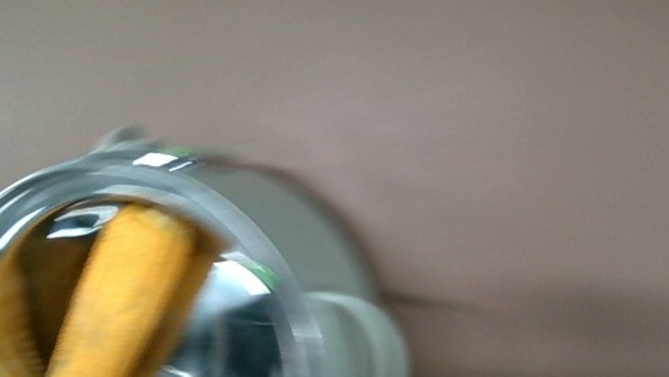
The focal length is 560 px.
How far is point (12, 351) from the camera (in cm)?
32.7
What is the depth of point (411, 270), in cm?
39.0
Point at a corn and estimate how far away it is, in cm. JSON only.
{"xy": [140, 254], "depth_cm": 30.5}
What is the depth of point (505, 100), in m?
0.372
